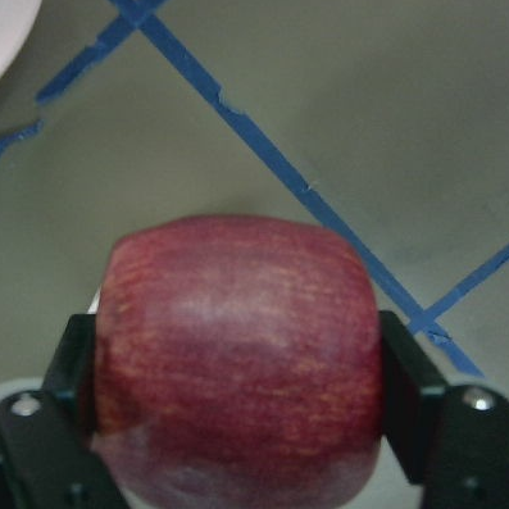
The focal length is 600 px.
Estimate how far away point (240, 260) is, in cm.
13.6
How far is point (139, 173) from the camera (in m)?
0.30
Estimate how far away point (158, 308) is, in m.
0.13
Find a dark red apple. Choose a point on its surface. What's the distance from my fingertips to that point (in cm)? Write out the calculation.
Where the fingertips would meet: at (230, 344), depth ~ 15.9 cm
Dark red apple: at (237, 364), depth ~ 12.4 cm
Ahead = object depth - fingertip depth = 12.4 - 15.9 = -3.5 cm
Right of the fingertips ~ -0.1 cm
Down from the fingertips ~ -0.4 cm
Total distance = sqrt(ahead**2 + right**2 + down**2) = sqrt((-3.5)**2 + (-0.1)**2 + (-0.4)**2) = 3.5 cm
